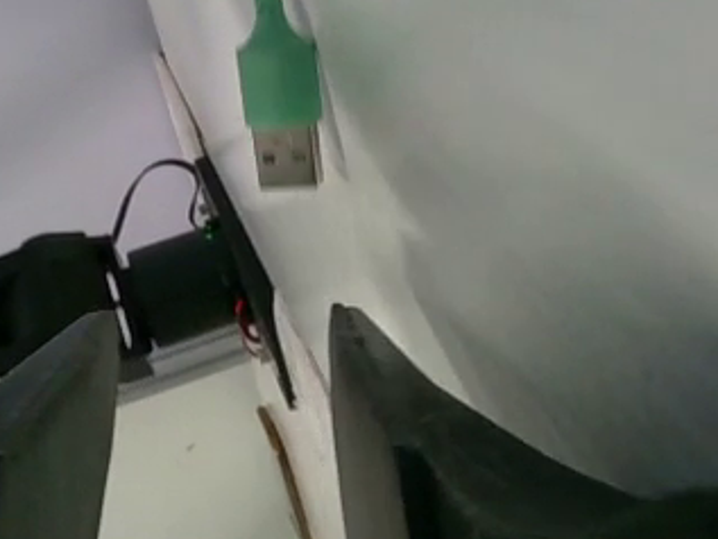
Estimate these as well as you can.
What's the difference between how far point (304, 50) is and how far point (57, 522) is from the camera?
5.8 cm
How far apart, point to point, are point (57, 522) and point (30, 41)?
68.1 cm
how far is it point (10, 478) to point (50, 488)
1.1 cm
Of the two, point (10, 478) and point (134, 422), which is closest to the camera?
point (10, 478)
